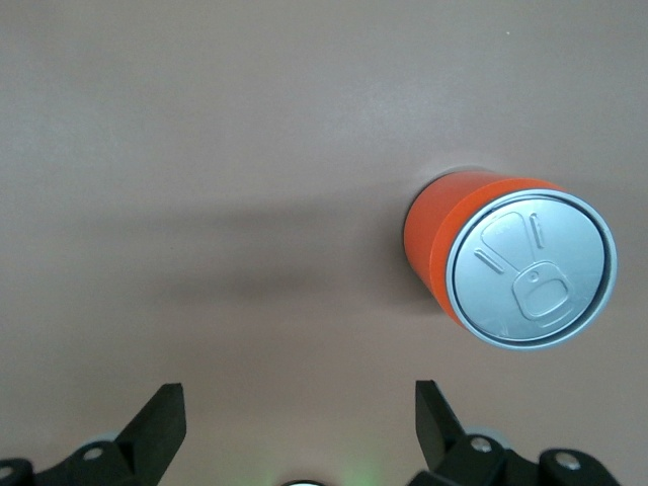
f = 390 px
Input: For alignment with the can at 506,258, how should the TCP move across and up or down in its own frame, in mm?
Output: right by 187; up by 21
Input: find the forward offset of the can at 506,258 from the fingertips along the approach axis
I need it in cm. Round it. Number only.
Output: 22
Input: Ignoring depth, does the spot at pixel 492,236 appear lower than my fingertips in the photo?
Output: no
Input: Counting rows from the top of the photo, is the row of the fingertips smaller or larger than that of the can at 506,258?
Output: larger
